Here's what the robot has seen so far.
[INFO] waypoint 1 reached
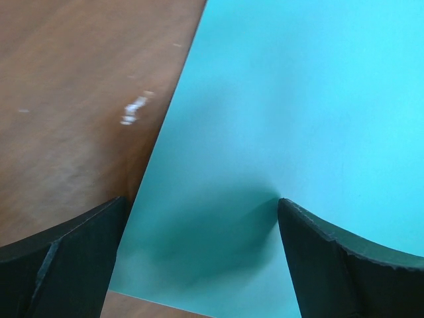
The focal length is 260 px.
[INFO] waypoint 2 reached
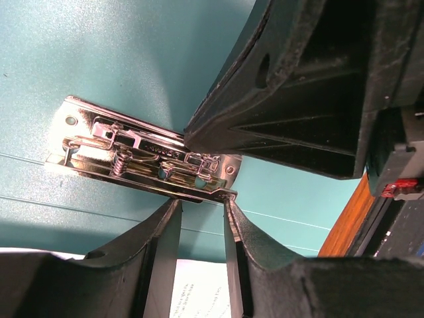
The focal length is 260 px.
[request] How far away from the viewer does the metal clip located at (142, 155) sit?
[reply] That's 13.8 centimeters.
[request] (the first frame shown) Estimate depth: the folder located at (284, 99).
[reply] 14.7 centimeters from the camera.
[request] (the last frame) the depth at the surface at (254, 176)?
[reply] I'd say 16.7 centimeters.
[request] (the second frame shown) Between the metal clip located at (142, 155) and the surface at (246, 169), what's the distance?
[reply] Somewhere around 6.4 centimeters.
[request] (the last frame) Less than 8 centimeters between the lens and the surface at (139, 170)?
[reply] no
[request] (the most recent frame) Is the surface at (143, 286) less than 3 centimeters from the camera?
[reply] no
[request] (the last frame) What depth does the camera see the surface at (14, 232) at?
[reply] The depth is 13.1 centimeters.
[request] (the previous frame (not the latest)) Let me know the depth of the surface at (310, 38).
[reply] It's about 14.5 centimeters away.
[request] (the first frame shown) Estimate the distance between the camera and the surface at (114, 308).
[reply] Looks like 16.3 centimeters.
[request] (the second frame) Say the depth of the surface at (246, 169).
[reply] Maybe 16.3 centimeters.
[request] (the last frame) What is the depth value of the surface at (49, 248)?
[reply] Around 14.0 centimeters.
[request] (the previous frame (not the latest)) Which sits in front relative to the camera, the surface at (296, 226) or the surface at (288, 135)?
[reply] The closer one is the surface at (296, 226).
